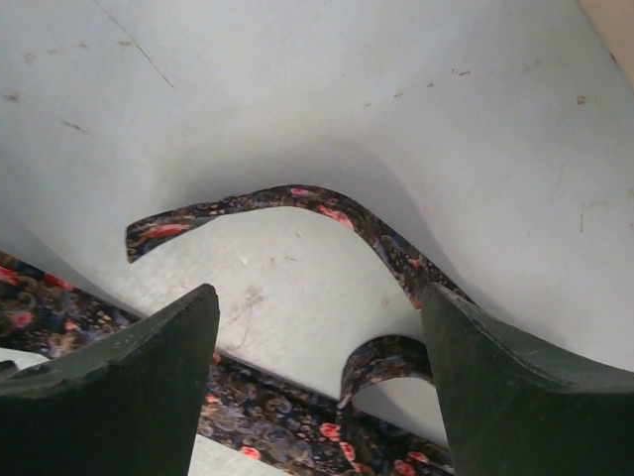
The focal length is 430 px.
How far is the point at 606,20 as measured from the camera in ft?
0.577

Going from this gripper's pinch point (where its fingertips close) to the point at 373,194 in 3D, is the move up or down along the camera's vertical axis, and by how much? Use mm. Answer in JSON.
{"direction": "up", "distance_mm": 40}

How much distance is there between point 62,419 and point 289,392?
193 mm

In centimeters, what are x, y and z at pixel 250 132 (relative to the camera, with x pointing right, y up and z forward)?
(-3.2, 5.1, 20.5)

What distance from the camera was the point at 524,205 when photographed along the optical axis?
213 mm

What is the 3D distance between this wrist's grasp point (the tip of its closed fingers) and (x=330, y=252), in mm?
74

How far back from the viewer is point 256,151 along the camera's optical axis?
0.208 meters

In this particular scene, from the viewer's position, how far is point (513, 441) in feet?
0.251

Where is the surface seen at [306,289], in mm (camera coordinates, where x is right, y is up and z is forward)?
(-6, -27, 228)

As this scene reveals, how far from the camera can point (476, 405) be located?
0.311 feet

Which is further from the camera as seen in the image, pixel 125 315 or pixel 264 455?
pixel 264 455

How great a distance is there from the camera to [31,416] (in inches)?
2.12

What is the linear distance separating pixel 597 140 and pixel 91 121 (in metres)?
0.244

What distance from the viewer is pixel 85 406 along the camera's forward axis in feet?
0.217

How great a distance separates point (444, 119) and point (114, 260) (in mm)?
183

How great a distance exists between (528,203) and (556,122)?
0.132ft

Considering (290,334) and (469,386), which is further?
(290,334)

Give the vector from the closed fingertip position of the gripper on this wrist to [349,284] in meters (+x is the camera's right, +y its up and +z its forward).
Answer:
(0.017, -0.006, 0.078)

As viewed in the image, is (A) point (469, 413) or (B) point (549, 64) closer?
(A) point (469, 413)

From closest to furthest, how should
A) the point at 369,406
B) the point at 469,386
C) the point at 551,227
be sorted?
the point at 469,386
the point at 551,227
the point at 369,406

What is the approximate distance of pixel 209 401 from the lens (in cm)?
23.4

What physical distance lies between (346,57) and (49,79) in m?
0.140

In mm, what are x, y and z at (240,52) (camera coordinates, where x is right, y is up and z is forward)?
(-35, 85, 195)

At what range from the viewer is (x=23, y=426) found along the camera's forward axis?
53 millimetres

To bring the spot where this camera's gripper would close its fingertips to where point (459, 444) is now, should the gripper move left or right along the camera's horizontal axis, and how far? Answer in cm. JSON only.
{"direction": "right", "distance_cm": 3.6}

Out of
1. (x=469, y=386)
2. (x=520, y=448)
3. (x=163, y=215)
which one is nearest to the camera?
(x=520, y=448)

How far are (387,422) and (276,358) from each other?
0.254 ft
